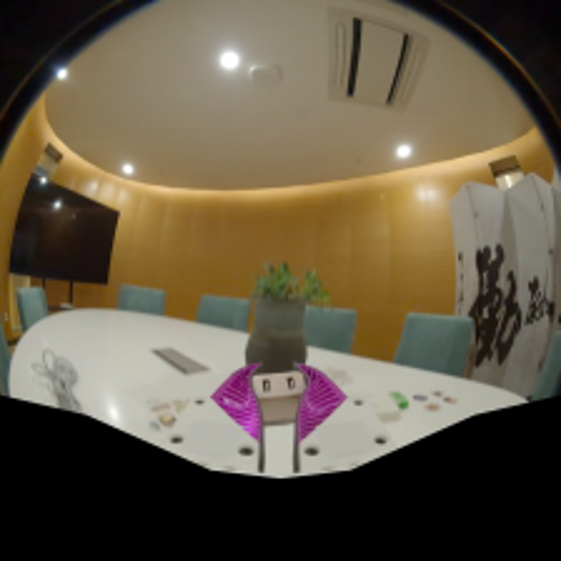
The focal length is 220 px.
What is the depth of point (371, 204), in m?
2.597
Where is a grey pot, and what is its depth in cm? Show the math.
Location: (276, 341)
Edges: (251, 335), (304, 335)
Size in pixels = 304 − 251 = 53 px
Real size ≈ 15.8 cm
Distance = focal length × real size / size in pixels = 220 × 15.8 / 53 = 65.6 cm
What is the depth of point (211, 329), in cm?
146.9
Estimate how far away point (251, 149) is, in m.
2.208
